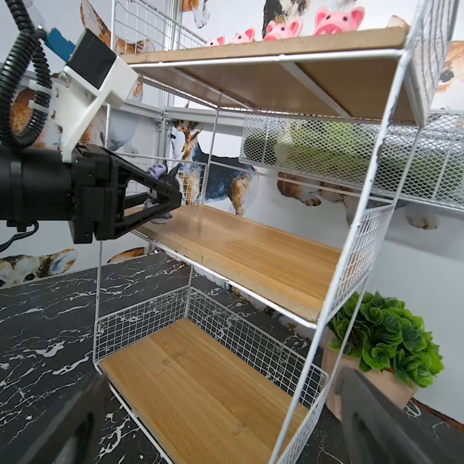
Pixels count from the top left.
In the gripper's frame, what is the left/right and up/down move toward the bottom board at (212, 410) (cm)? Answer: Left by 1.8 cm, down by 28.9 cm
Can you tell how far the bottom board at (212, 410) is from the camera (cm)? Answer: Roughly 37.4 cm
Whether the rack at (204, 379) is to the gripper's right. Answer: No
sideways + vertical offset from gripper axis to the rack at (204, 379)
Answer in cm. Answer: Left by 3.3 cm, down by 29.5 cm
